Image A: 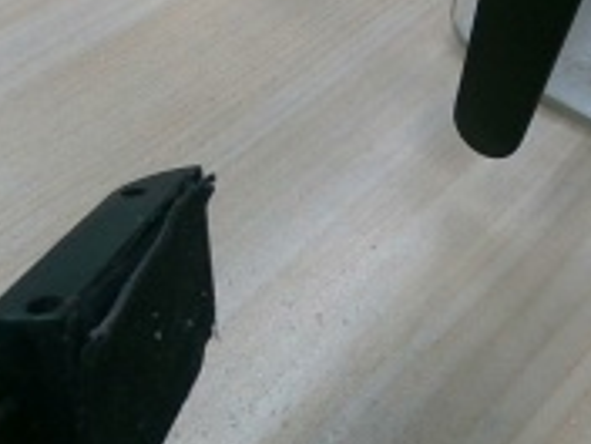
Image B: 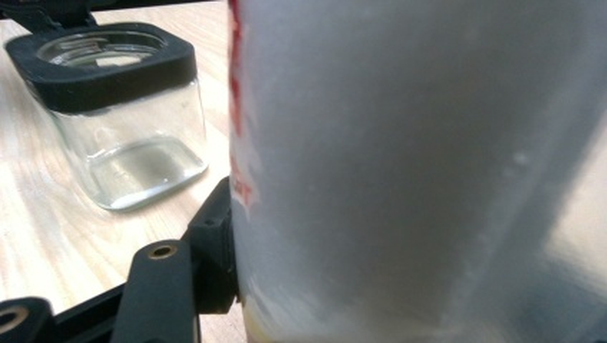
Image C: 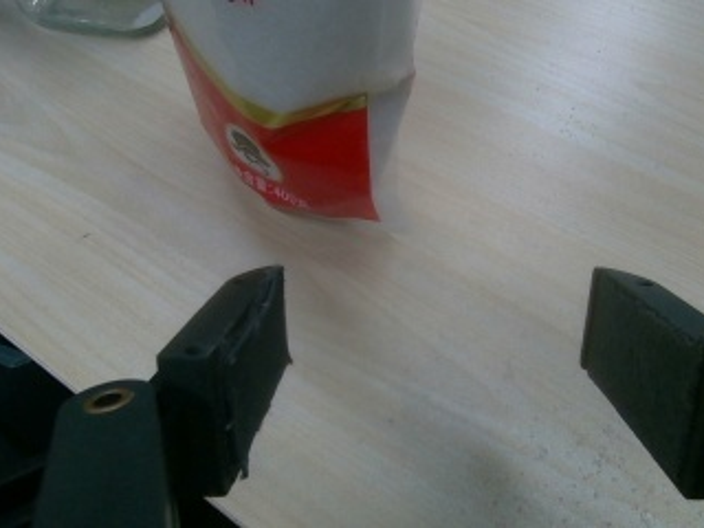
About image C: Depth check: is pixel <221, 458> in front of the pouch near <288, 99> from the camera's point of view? yes
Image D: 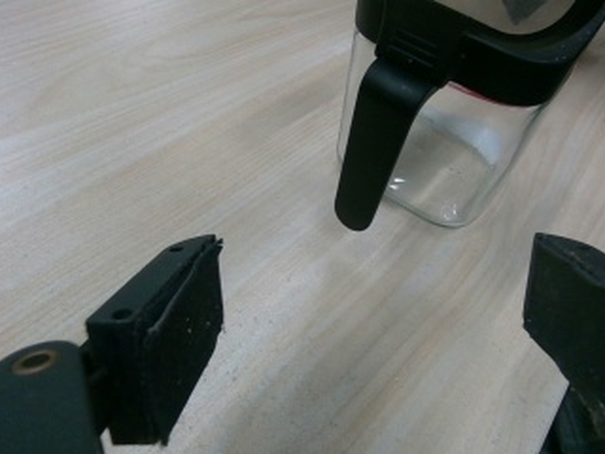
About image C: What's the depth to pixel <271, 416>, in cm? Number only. 13.9
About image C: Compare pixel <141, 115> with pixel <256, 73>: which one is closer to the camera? pixel <256, 73>
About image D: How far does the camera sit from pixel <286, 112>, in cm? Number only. 21.6
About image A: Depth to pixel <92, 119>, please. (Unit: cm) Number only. 17.6
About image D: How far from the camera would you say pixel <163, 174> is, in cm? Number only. 18.3
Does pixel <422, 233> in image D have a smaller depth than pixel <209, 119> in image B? yes
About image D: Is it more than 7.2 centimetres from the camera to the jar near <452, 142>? yes
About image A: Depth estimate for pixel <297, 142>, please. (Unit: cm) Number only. 17.0
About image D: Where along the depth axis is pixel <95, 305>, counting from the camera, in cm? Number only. 14.5
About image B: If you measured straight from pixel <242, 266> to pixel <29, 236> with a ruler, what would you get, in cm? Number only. 16.0
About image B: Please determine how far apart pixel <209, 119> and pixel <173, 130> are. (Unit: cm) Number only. 9.0
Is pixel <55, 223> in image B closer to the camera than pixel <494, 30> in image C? yes
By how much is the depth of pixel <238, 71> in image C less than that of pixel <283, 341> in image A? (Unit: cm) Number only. 2.3
